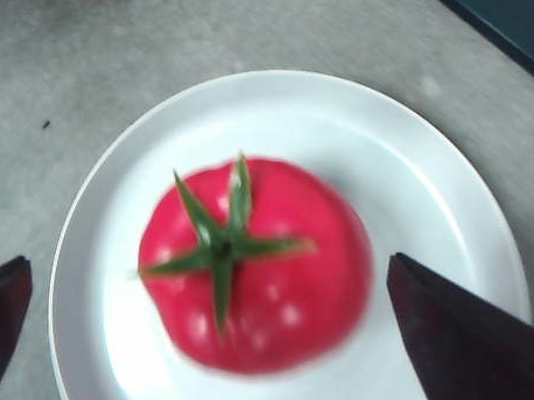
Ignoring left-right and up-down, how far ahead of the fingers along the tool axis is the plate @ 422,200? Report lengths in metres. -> 0.091 metres
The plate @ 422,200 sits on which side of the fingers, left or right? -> right
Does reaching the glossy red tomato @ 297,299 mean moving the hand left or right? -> right
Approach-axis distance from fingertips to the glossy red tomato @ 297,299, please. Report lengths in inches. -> 1.2 inches
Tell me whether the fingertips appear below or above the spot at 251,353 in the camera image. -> above
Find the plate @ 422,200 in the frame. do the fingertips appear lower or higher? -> lower
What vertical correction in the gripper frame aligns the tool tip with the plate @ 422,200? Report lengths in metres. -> 0.028 metres down
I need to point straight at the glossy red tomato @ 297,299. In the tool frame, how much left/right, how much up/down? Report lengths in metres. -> 0.026 metres to the right, 0.030 metres down
